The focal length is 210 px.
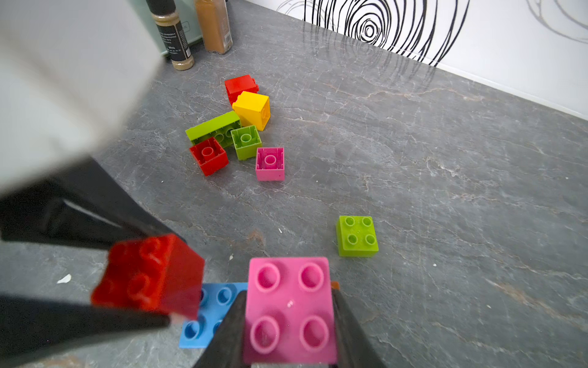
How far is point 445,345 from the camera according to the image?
16.3 centimetres

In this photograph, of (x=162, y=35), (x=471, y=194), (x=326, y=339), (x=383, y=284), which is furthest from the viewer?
(x=162, y=35)

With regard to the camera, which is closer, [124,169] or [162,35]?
[124,169]

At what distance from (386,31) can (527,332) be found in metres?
0.461

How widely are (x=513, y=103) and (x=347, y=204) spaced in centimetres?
33.9

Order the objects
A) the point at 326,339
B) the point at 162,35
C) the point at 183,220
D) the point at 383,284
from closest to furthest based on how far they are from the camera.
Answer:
the point at 326,339 < the point at 383,284 < the point at 183,220 < the point at 162,35

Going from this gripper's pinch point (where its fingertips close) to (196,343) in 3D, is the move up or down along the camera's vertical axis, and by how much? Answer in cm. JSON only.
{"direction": "down", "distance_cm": 3.4}

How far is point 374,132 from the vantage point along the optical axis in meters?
0.290

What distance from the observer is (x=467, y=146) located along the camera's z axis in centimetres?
27.7

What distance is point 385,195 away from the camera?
23.5 cm

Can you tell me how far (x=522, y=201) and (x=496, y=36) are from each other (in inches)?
10.06

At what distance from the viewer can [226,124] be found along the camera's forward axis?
0.822ft

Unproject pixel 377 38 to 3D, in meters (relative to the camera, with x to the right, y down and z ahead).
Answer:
(0.185, -0.278, 0.423)

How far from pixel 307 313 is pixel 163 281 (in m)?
0.066

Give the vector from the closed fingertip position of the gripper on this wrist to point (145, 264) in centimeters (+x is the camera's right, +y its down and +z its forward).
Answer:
(-6.8, -1.5, 0.1)

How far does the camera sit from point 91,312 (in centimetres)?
7.2

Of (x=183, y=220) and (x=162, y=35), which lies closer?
(x=183, y=220)

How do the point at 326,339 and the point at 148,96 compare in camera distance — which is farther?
the point at 148,96

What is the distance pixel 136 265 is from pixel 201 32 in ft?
1.370

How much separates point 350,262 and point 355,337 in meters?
0.142

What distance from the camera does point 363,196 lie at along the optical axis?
0.235 meters

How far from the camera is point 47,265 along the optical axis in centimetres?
19.2

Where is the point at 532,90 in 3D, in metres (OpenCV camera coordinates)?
(0.390, -0.138, 0.327)

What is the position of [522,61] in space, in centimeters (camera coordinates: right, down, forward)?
(36.3, -17.6, 31.8)

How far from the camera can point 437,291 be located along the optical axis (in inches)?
7.23

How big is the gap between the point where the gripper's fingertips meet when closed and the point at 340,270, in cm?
11.1

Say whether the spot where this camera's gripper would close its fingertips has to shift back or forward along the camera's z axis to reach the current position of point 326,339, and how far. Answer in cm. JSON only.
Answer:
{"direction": "back", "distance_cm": 3.0}
